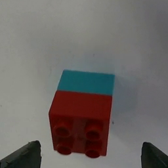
[INFO] the teal brick at pixel column 86, row 81 real-world length: 31mm.
[INFO] the red brick at pixel column 81, row 123 physical width: 32mm.
[INFO] the red brick at pixel column 81, row 123 to the teal brick at pixel column 86, row 81 straight line: 28mm.
